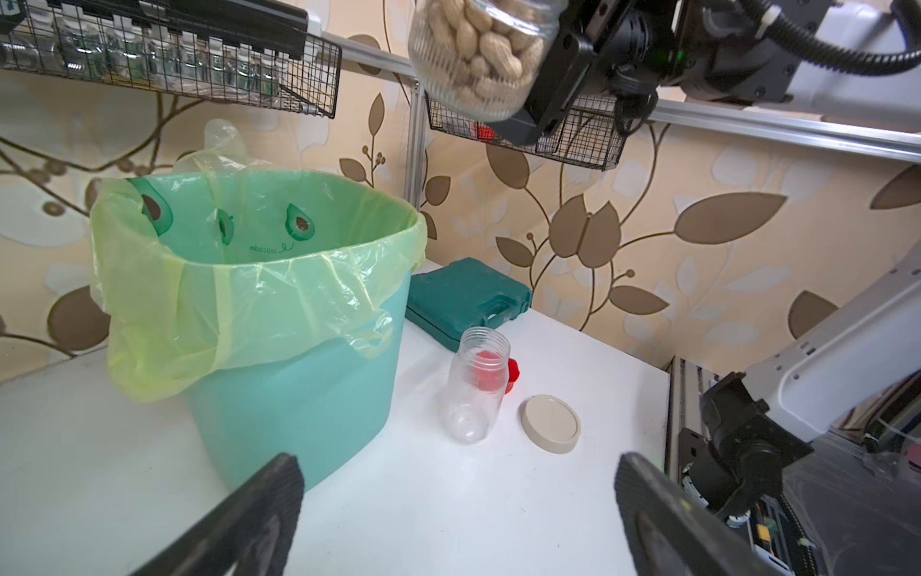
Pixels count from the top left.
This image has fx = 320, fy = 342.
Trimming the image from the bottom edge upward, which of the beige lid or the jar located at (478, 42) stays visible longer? the jar
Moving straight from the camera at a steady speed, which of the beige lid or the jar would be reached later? the beige lid
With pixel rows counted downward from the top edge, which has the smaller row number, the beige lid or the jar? the jar
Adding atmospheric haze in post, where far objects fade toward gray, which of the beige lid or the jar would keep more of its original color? the jar
